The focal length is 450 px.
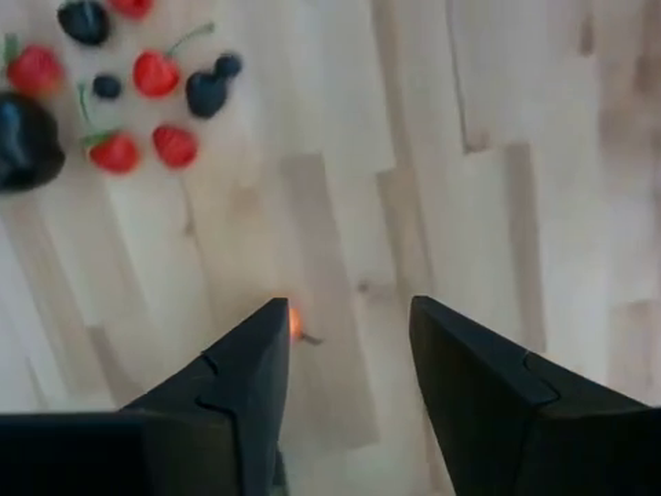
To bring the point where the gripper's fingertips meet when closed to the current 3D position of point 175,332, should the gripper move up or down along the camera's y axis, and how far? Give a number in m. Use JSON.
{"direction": "down", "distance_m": 0.039}

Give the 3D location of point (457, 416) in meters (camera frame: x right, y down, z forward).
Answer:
(0.024, 0.032, 0.087)

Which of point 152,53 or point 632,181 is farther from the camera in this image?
point 632,181

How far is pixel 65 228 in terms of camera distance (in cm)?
27.4

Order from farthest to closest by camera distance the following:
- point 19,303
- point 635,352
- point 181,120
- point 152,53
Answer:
point 635,352
point 19,303
point 181,120
point 152,53

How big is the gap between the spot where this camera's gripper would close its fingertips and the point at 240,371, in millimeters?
45

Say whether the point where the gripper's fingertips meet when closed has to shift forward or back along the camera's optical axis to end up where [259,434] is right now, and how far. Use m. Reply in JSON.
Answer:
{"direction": "back", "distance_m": 0.037}

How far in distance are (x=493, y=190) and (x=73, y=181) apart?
26.3 centimetres

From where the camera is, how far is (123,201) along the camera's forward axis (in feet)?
0.897

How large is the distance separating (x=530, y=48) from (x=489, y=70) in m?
0.028

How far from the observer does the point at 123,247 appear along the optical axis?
28.1cm

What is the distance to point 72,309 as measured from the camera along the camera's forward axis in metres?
0.289

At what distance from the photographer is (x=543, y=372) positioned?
0.071 meters

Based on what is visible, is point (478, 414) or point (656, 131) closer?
point (478, 414)

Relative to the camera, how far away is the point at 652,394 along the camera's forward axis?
1.149ft

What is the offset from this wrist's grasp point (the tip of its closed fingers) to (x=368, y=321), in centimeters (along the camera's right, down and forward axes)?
(1.8, 3.2, 20.2)

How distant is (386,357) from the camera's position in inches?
12.61

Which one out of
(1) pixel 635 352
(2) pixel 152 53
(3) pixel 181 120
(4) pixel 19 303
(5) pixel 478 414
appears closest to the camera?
(5) pixel 478 414

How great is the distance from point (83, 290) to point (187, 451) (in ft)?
0.931

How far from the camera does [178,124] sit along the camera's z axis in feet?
0.867

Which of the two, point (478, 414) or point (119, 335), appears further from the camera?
point (119, 335)

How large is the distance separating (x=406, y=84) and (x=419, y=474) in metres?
0.287

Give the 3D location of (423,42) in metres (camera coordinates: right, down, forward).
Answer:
(0.055, -0.122, 0.266)

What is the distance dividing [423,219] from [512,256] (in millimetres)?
69

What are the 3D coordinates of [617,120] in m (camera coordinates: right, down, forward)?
(0.183, -0.081, 0.289)

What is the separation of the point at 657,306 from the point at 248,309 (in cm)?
29.3

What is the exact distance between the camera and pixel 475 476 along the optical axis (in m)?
0.081
